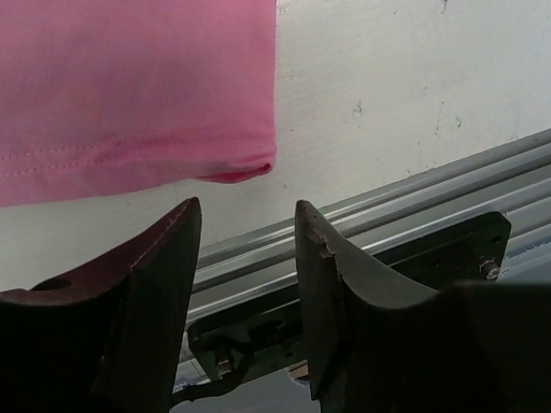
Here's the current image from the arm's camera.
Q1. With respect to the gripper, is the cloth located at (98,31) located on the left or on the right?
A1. left

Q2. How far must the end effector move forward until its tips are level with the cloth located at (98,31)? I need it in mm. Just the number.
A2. 30

